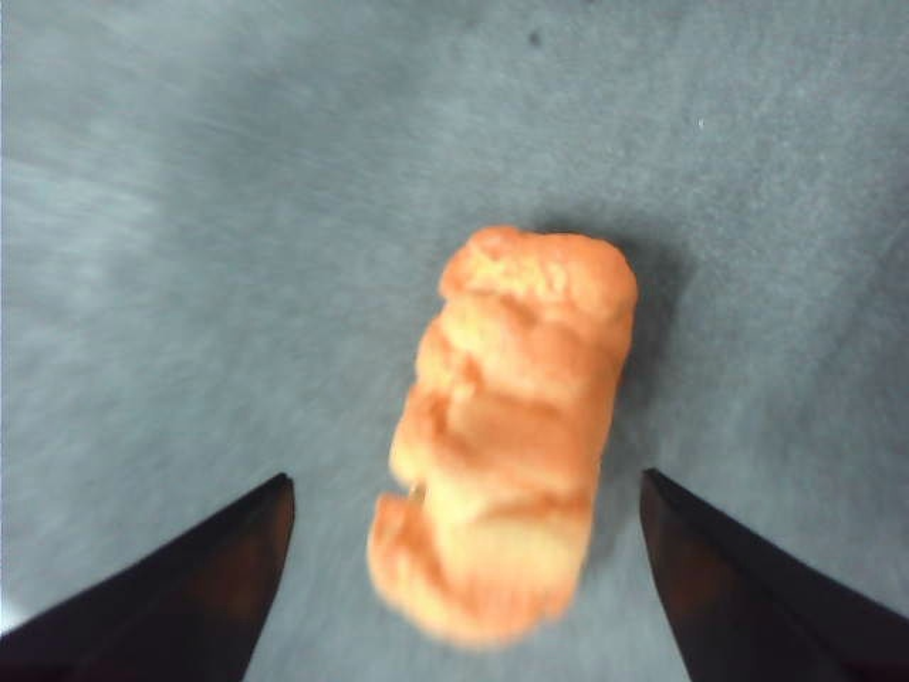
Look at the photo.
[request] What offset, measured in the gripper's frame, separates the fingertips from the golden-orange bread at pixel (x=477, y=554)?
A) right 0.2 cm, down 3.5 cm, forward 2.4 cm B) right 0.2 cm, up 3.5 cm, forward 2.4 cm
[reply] A
